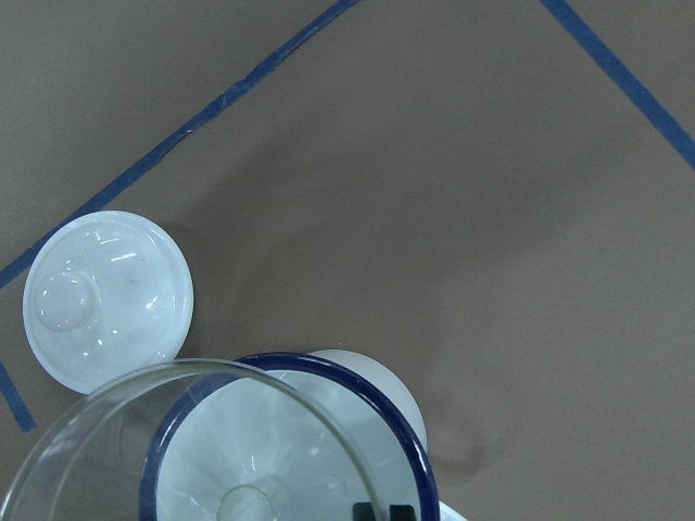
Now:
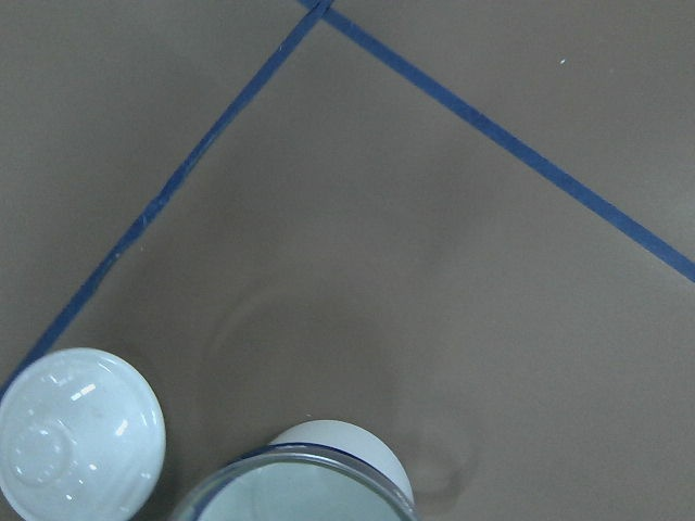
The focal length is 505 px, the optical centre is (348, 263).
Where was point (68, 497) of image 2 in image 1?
[85, 353]
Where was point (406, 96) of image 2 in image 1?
[540, 27]
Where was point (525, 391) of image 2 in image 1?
[582, 384]
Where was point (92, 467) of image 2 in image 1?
[113, 330]
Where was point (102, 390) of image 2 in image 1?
[142, 259]
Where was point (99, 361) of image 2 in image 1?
[147, 232]
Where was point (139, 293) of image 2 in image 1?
[201, 175]
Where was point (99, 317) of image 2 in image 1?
[156, 189]
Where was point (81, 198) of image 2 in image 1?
[168, 63]
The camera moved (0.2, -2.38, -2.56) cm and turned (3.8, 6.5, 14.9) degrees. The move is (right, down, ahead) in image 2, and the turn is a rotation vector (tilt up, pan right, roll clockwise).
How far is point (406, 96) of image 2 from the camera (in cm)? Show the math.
In image 1: (540, 27)
Lens distortion: small
Corrected for the turn = (540, 27) rotated by (-3.8, -6.5, -14.9) degrees = (415, 41)
Parallax in y = 41 - 96 = -55 px
Pixels from centre = 41 - 263 = -222 px
Depth = (focal length * move down - pixels from centre * move ahead) / parallax = (505 * (-2.38) - (-222) * (-2.56)) / (-55) = (-1201.9 - 568.32) / (-55) = -1770.22 / (-55) = 32.2 cm
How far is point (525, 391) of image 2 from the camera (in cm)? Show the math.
In image 1: (582, 384)
Lens distortion: small
Corrected for the turn = (582, 384) rotated by (-3.8, -6.5, -14.9) degrees = (545, 358)
Parallax in y = 358 - 391 = -33 px
Pixels from centre = 358 - 263 = 95 px
Depth = (focal length * move down - pixels from centre * move ahead) / parallax = (505 * (-2.38) - 95 * (-2.56)) / (-33) = (-1201.9 - (-243.2)) / (-33) = -958.7 / (-33) = 29.1 cm
